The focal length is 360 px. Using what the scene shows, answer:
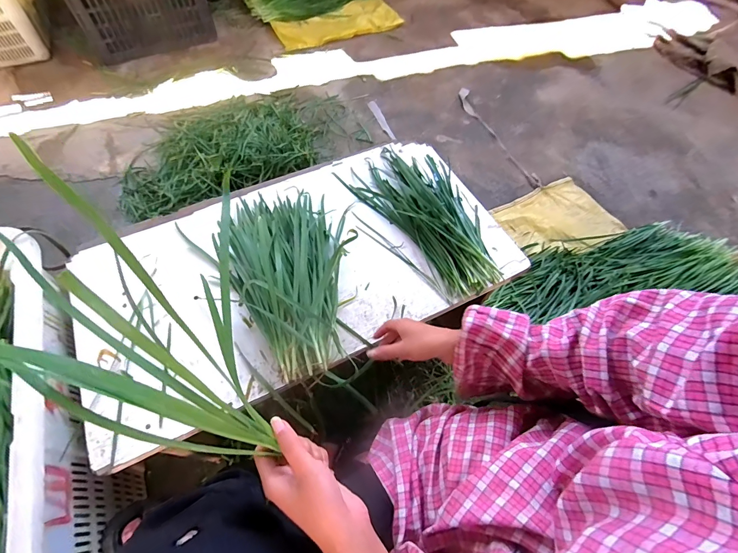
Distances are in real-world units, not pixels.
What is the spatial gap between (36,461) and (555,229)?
111.6 cm

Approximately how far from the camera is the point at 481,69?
132.3 cm

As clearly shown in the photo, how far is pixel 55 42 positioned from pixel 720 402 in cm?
208.3

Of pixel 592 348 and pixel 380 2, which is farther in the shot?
pixel 380 2

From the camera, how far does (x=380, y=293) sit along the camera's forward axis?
0.60 meters

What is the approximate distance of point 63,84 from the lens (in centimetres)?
126.1

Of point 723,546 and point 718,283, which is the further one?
point 718,283

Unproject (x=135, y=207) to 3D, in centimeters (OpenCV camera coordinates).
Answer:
(-63.2, -18.8, 97.7)

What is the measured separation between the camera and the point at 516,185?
1.06m

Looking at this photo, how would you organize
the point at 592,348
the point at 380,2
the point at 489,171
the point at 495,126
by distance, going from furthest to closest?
the point at 380,2, the point at 495,126, the point at 489,171, the point at 592,348

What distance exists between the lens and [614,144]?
113.6cm

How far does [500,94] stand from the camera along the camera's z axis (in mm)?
1264

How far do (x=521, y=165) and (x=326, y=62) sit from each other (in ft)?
2.67

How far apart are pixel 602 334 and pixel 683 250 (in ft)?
2.36

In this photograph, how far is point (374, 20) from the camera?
1453 millimetres

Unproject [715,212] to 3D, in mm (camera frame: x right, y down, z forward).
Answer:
(971, -180, 1011)

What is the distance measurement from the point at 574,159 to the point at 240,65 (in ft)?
3.94

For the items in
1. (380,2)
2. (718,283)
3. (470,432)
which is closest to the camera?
(470,432)

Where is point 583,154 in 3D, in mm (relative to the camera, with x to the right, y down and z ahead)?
(673, -383, 1133)

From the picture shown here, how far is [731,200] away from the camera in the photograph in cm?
104.1

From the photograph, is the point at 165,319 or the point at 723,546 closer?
the point at 723,546

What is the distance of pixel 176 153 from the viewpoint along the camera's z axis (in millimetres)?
1083

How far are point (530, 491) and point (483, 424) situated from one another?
78 millimetres
